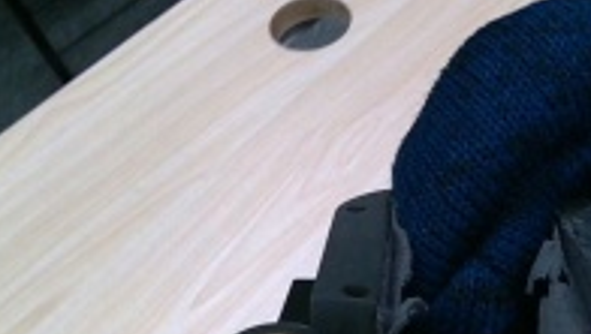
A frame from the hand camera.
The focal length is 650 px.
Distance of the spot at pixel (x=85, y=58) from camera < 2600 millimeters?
Yes
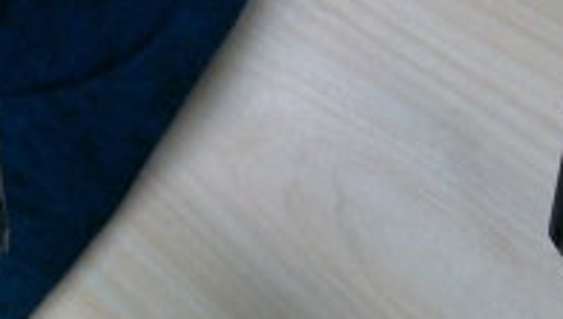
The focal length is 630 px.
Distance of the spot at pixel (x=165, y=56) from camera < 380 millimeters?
Yes
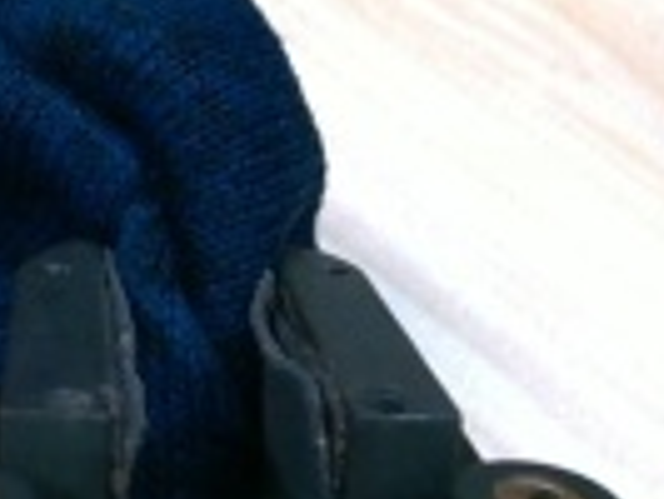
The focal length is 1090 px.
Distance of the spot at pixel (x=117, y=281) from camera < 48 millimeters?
No
